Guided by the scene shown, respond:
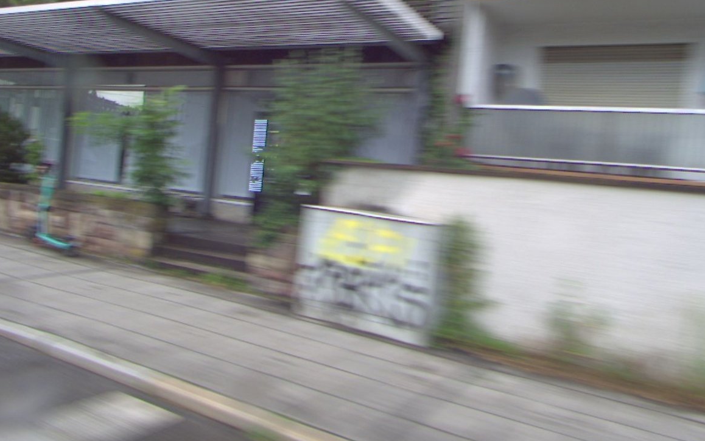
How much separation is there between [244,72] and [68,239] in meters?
4.66

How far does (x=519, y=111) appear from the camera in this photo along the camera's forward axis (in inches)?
357

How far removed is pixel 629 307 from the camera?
17.3 ft

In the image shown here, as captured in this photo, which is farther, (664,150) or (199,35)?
(199,35)

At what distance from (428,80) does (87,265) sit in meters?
5.60

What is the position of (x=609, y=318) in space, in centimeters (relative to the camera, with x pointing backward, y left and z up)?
(-532, -230, -84)

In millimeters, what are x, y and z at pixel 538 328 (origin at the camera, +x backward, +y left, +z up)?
(-5656, -1760, -983)

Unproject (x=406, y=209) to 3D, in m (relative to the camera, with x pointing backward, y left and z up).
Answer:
(-6.38, -0.58, 0.11)

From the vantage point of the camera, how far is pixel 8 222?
993cm

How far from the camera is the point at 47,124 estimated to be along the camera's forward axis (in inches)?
587

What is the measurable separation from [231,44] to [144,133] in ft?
10.8

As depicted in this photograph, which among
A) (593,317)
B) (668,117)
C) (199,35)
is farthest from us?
(199,35)

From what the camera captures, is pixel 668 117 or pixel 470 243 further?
pixel 668 117

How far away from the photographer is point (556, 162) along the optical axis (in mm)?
8792

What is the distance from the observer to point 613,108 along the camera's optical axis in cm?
832

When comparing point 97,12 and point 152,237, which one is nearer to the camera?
point 152,237

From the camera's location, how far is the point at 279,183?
7.30 meters

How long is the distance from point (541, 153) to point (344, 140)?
347 cm

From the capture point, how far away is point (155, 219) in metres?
8.35

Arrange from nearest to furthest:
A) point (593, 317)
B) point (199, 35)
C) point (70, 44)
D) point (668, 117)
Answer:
point (593, 317) → point (668, 117) → point (199, 35) → point (70, 44)

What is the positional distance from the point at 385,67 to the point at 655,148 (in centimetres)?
435

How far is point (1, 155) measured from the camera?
10.1m

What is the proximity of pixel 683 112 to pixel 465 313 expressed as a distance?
4.53 metres
